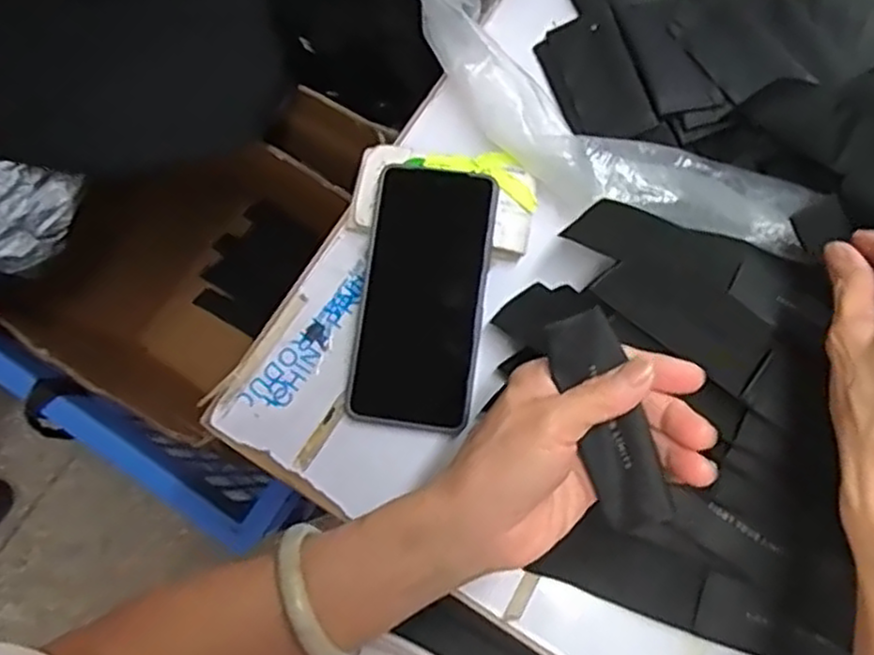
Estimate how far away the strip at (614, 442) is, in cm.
34.2
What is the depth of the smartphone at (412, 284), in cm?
47.4
